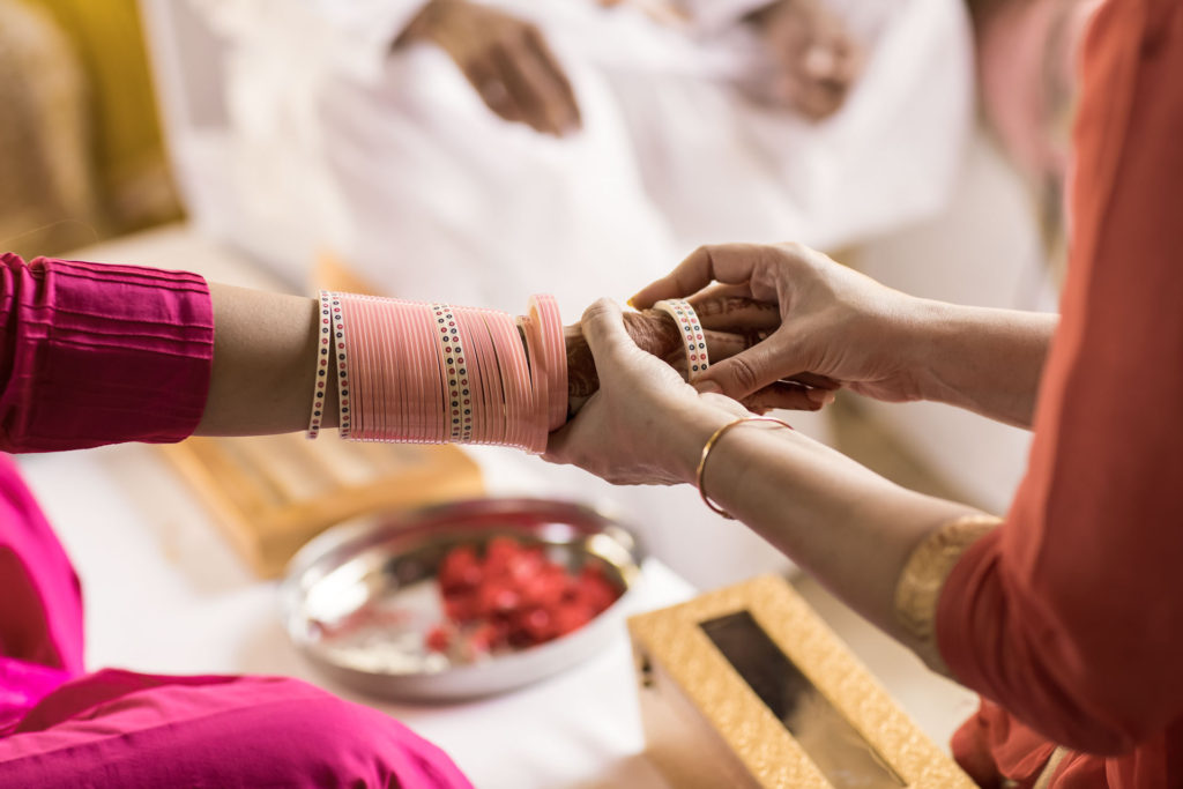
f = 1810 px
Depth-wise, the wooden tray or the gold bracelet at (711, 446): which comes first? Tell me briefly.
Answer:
The gold bracelet sits closer.
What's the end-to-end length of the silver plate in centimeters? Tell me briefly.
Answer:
Maybe 24cm.
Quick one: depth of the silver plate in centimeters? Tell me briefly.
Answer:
Depth: 121cm.
